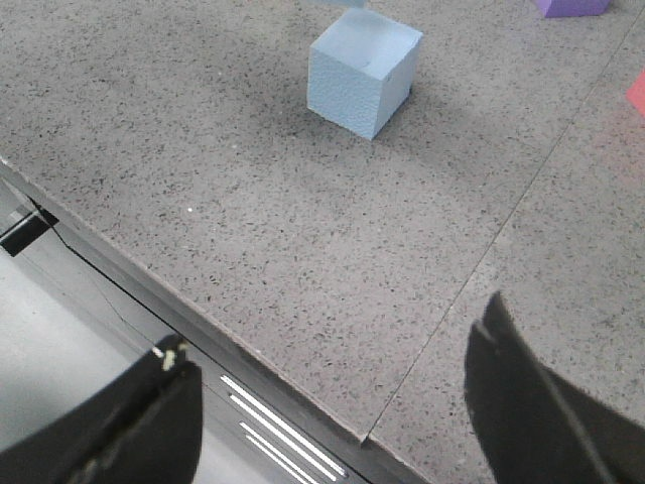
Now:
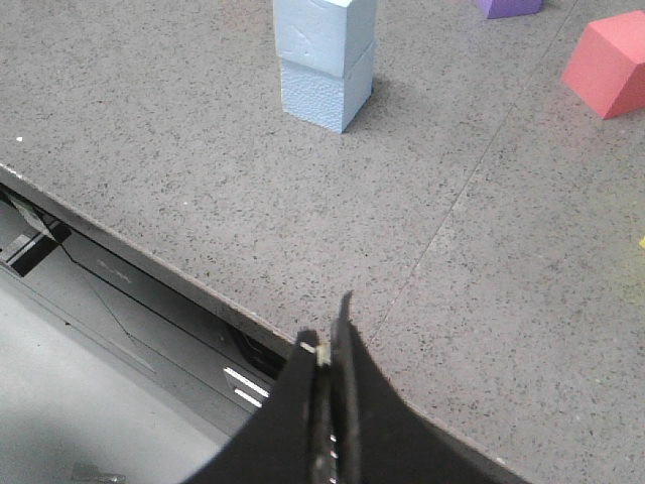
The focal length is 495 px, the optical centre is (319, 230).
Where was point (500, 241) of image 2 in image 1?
[548, 286]
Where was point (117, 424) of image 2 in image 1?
hidden
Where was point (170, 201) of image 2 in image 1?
[173, 205]
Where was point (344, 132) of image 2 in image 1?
[375, 139]
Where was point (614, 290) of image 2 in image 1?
out of view
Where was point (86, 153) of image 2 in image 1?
[82, 141]
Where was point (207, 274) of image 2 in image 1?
[207, 299]
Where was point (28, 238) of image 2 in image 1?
[21, 216]
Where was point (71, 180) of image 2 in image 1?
[62, 172]
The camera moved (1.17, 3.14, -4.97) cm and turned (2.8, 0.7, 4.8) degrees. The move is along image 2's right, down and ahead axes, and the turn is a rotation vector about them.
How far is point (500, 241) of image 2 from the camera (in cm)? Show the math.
In image 1: (548, 286)
Lens distortion: small
With the camera's turn undone = (548, 286) rotated by (-2.8, -0.7, -4.8) degrees = (547, 291)
Shift in y = 291 - 241 = 50 px
Pixels from centre = 291 - 230 = 61 px
Depth = (focal length × move down - pixels from centre × move ahead) / shift = (495 × 3.14 - 61 × (-4.97)) / 50 = (1554.3 - (-303.17)) / 50 = 1857.47 / 50 = 37.1 cm
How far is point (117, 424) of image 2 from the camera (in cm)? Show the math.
In image 1: hidden, so can't triangulate
Depth by eye ≈ 110.3 cm
